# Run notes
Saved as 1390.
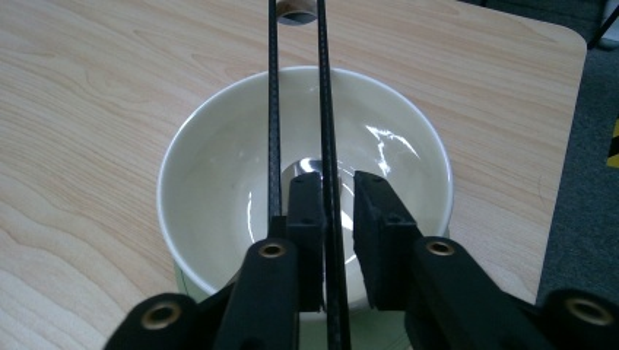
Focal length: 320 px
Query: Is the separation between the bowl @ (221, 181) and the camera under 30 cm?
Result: yes
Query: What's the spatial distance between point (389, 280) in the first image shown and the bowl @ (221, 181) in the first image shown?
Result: 11.4 cm
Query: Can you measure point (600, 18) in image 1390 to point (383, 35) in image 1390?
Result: 160.7 cm
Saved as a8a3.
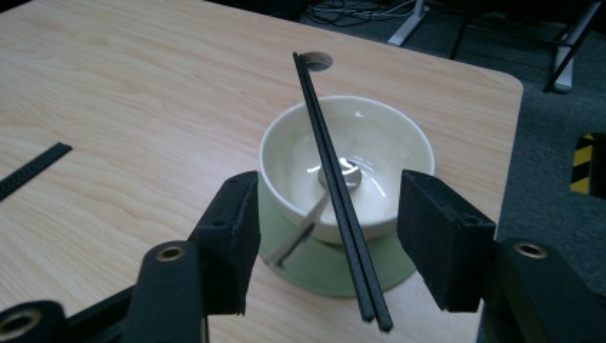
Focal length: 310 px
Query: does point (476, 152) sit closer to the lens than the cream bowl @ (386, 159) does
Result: no
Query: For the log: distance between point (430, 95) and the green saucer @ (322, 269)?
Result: 25.2 cm
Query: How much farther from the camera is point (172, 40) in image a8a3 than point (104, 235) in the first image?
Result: 26.5 cm
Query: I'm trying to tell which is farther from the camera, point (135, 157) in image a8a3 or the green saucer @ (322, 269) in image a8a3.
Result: point (135, 157) in image a8a3
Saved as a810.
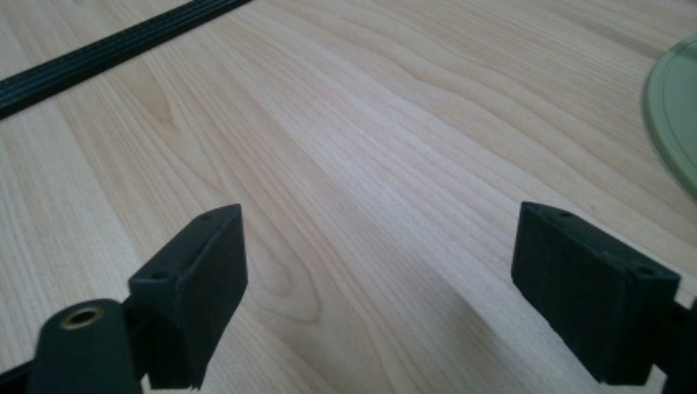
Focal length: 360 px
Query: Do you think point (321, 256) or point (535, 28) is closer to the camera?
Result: point (321, 256)
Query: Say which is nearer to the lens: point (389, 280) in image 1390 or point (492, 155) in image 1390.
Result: point (389, 280) in image 1390
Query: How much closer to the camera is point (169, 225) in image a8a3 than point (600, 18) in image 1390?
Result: 103.7 cm
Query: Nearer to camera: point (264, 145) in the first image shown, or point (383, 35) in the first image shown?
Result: point (264, 145) in the first image shown
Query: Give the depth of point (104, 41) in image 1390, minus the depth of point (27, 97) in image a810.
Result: 12.0 cm
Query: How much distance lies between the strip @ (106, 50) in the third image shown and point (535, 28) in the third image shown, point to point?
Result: 23.6 cm
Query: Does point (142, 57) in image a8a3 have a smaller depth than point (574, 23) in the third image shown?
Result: no
